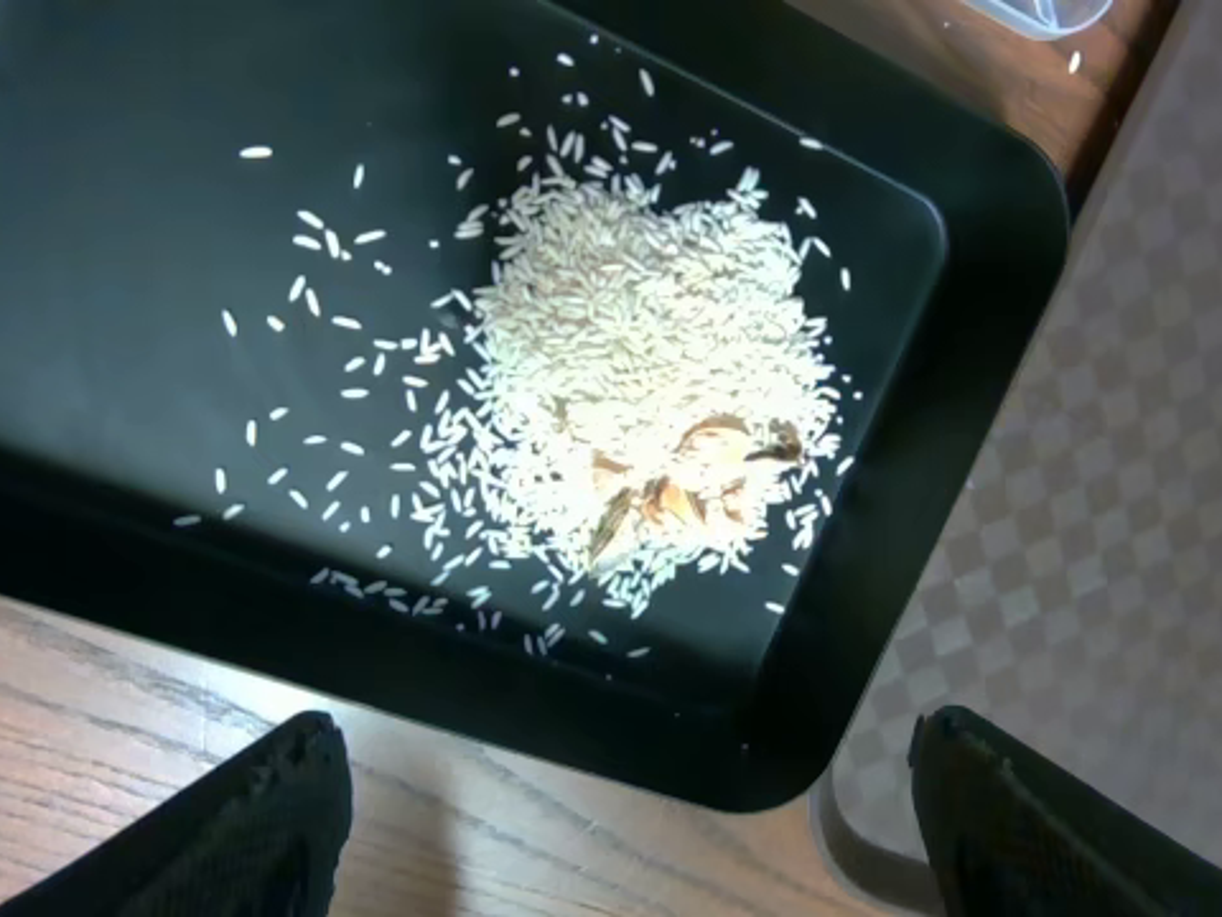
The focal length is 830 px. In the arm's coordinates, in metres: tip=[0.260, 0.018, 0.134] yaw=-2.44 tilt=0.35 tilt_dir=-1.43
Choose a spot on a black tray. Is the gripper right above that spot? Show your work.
Black tray: pixel (26, 505)
Spot straight below the gripper: (526, 500)
Gap right in the picture ≈ -0.127 m
Gap up in the picture ≈ 0.003 m
Picture right, in the arm's axes = (cos(yaw), sin(yaw)) = (cos(-2.44), sin(-2.44)) = (-0.764, -0.645)
Picture up, in the arm's axes = (-sin(yaw), cos(yaw)) = (0.645, -0.764)
Move = gap right × picture right + gap up × picture up = -0.127 × (-0.764, -0.645) + 0.003 × (0.645, -0.764) = (0.099, 0.080) m
Goal = tip + move = (0.260, 0.018) + (0.099, 0.080) = (0.359, 0.098) m
Length of the move = √(0.099² + 0.080²) = 0.127 m
Lined up (within 0.02 m)? 0.127 ≥ 0.02, so no
